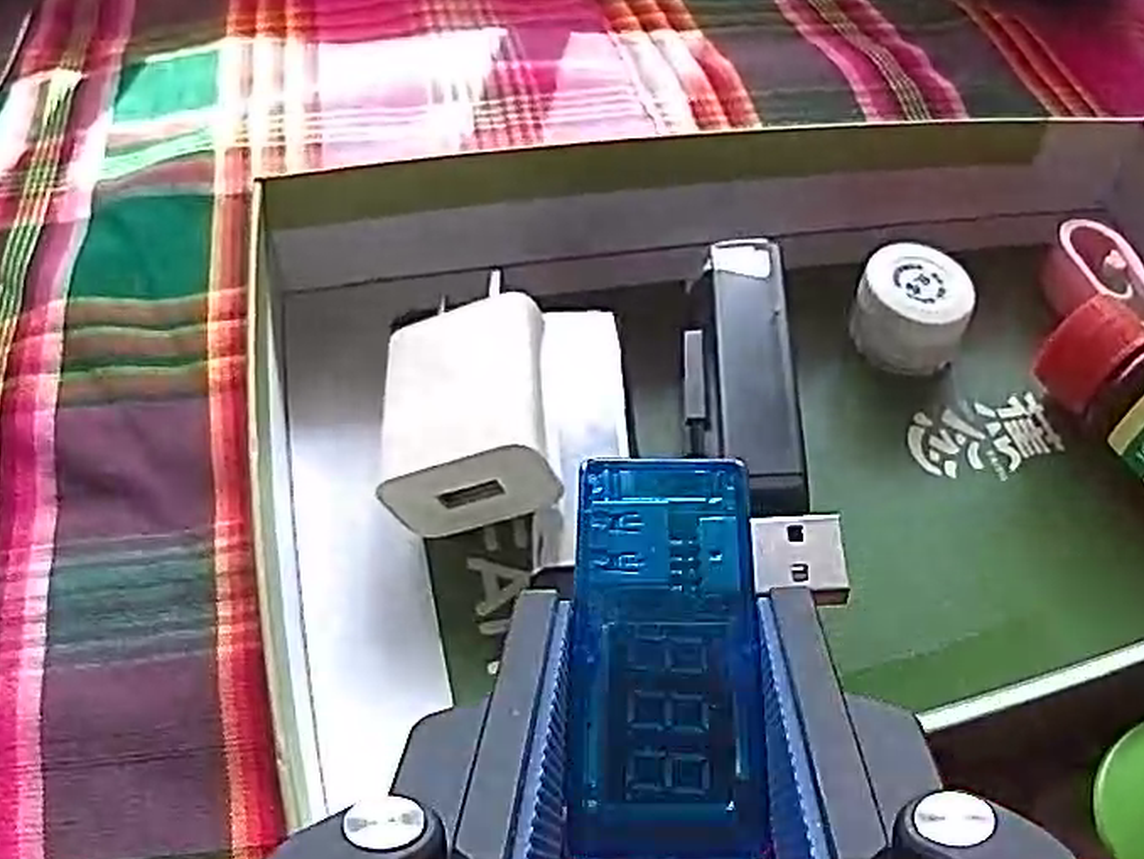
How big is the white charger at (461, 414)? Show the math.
True size ≈ 4.4 cm
Edges: (450, 309), (474, 529)
Apparent size = √((474 - 450)² + (529 - 309)²) = 221 px
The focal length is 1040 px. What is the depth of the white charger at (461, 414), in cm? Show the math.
Distance = focal length · true size / apparent size = 1040 · 4.4 / 221 = 20.7 cm
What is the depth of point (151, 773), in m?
0.158
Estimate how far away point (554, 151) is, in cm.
23.0
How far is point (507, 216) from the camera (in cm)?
23.7
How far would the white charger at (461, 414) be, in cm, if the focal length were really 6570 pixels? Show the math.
Distance = focal length · true size / apparent size = 6570 · 4.4 / 221 = 130.8 cm
